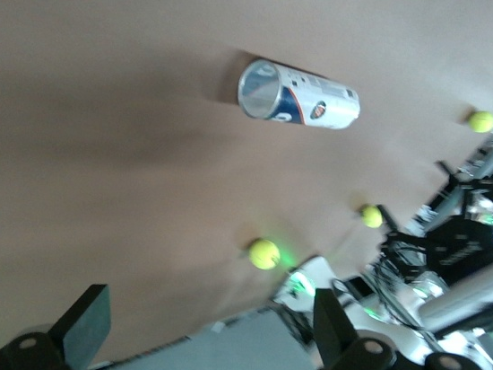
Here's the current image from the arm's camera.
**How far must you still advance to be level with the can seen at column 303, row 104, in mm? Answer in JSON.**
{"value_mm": 318}

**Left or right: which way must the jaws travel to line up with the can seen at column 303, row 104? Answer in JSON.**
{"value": "right"}

